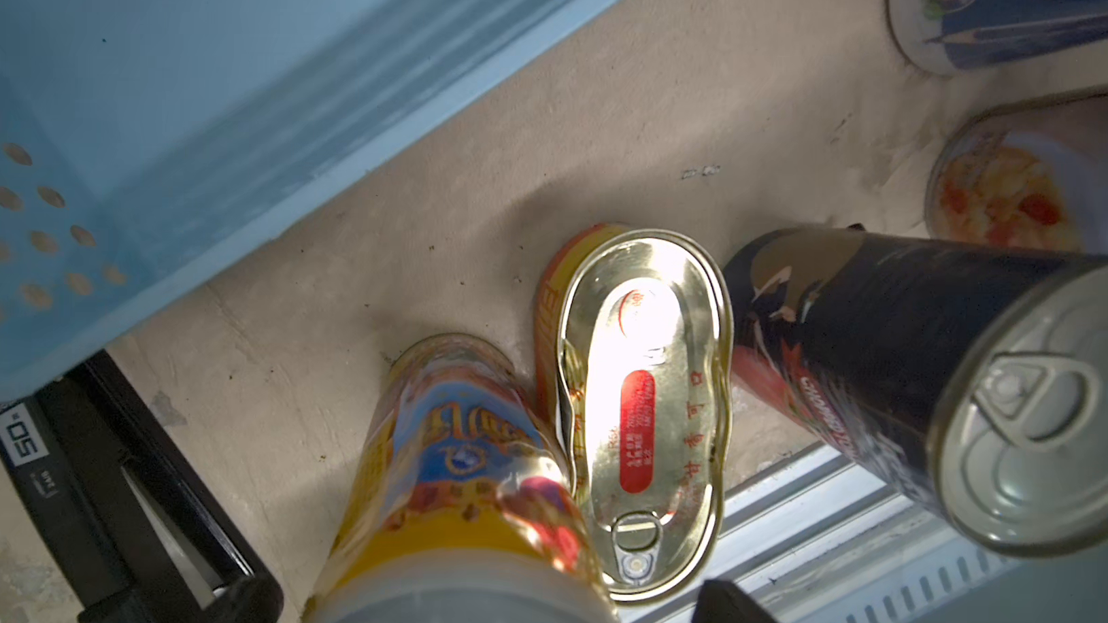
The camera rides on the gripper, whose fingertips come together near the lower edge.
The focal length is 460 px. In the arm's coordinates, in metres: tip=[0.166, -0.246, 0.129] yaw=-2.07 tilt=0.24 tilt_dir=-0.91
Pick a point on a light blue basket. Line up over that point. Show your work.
Light blue basket: at (126, 107)
Where the gripper would land: (467, 395)
Error right in the picture: about -0.121 m
Error up in the picture: about 0.109 m
Picture right, in the arm's axes = (cos(yaw), sin(yaw)) = (cos(-2.07), sin(-2.07)) = (-0.479, -0.878)
Picture up, in the arm's axes = (-sin(yaw), cos(yaw)) = (0.878, -0.479)
Move = error right * picture right + error up * picture up = -0.121 * (-0.479, -0.878) + 0.109 * (0.878, -0.479) = (0.154, 0.054) m
Target = tip + move = (0.166, -0.246) + (0.154, 0.054) = (0.320, -0.192) m
Distance to move = sqrt(0.154^2 + 0.054^2) = 0.163 m
Lined up already (within 0.02 m)? 0.163 >= 0.02, so no
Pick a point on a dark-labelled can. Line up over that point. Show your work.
Dark-labelled can: at (970, 364)
Where the gripper would land: (467, 395)
Error right in the picture: about 0.112 m
Error up in the picture: about 0.042 m
Picture right, in the arm's axes = (cos(yaw), sin(yaw)) = (cos(-2.07), sin(-2.07)) = (-0.479, -0.878)
Picture up, in the arm's axes = (-sin(yaw), cos(yaw)) = (0.878, -0.479)
Move = error right * picture right + error up * picture up = 0.112 * (-0.479, -0.878) + 0.042 * (0.878, -0.479) = (-0.017, -0.118) m
Target = tip + move = (0.166, -0.246) + (-0.017, -0.118) = (0.149, -0.364) m
Distance to move = sqrt((-0.017)^2 + (-0.118)^2) = 0.119 m
Lined up already (within 0.02 m)? 0.119 >= 0.02, so no
